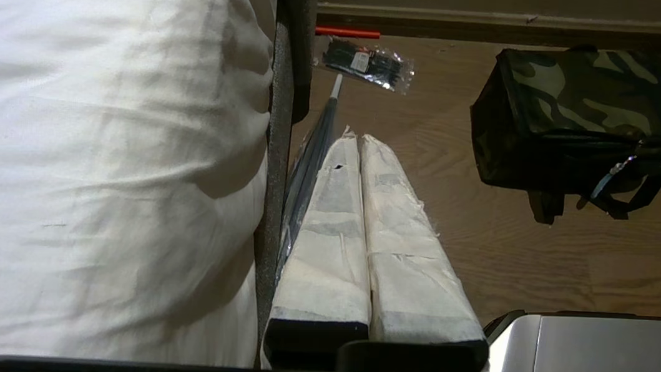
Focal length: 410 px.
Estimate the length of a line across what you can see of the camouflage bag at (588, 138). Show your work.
Real size ≈ 29.2 cm
Endpoints: (585, 46), (591, 200)
Apparent size = √((591 − 585)² + (200 − 46)²) = 154 px
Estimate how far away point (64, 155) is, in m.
0.196
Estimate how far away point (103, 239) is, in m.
0.189
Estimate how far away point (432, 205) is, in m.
0.791
